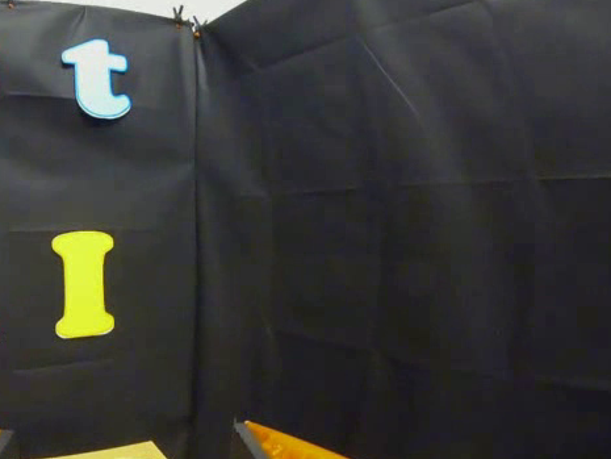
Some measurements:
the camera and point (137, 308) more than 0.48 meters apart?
yep
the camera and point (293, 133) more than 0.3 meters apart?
yep
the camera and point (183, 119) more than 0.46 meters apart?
yep
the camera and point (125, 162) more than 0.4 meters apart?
yep
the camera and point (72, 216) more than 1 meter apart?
nope
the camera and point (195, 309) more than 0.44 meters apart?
yep
